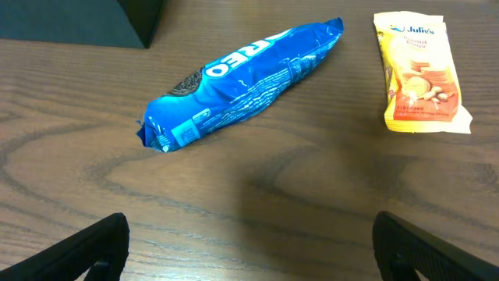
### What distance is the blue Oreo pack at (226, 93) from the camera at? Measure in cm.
19.2 cm

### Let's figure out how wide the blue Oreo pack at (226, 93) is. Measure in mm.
53 mm

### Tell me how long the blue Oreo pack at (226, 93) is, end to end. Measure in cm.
17.4 cm

